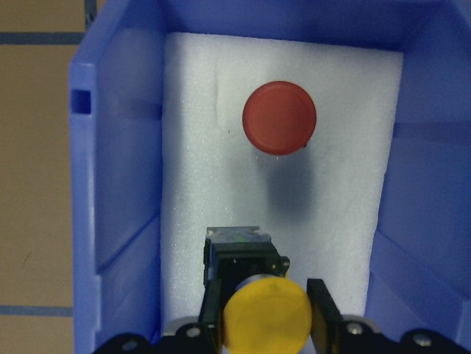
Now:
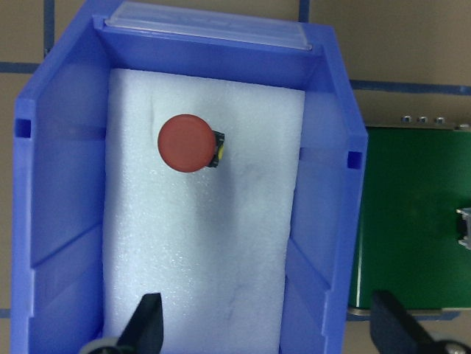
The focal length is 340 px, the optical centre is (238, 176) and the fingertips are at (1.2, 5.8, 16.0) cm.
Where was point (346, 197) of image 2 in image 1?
out of view
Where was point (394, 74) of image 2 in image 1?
out of view
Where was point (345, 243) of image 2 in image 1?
out of view
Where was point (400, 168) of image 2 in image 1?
out of view
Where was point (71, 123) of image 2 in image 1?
[129, 98]
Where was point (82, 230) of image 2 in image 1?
[142, 224]
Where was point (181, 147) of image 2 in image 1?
[273, 124]
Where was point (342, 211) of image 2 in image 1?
out of view
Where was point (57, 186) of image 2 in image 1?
[119, 174]
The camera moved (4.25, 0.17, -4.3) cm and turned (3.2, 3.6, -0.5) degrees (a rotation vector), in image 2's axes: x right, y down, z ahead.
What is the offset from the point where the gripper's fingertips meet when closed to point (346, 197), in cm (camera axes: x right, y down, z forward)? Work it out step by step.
Match in image 1: out of view, so can't triangulate
Depth by eye ≈ 20.6 cm
Right of the camera = (x − centre x) × depth ÷ focal length = (346 − 238) × 20.6 ÷ 340 = 6.5 cm
Down from the camera = (y − centre y) × depth ÷ focal length = (197 − 176) × 20.6 ÷ 340 = 1.3 cm
From the fingertips = (right, down, depth) − fingertips = (6.5, 1.3, 20.6) − (1.2, 5.8, 16.0) = (5.3, -4.5, 4.6) cm
Is that point where the fingertips would close? no
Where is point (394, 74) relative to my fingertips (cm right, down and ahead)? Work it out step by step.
Match in image 1: out of view, so can't triangulate
Depth by eye ≈ 32.6 cm
Right of the camera = (x − centre x) × depth ÷ focal length = (394 − 238) × 32.6 ÷ 340 = 15.0 cm
Down from the camera = (y − centre y) × depth ÷ focal length = (74 − 176) × 32.6 ÷ 340 = -9.8 cm
From the fingertips = (right, down, depth) − fingertips = (15.0, -9.8, 32.6) − (1.2, 5.8, 16.0) = (13.8, -15.6, 16.6) cm
Is that point where the fingertips would close? no
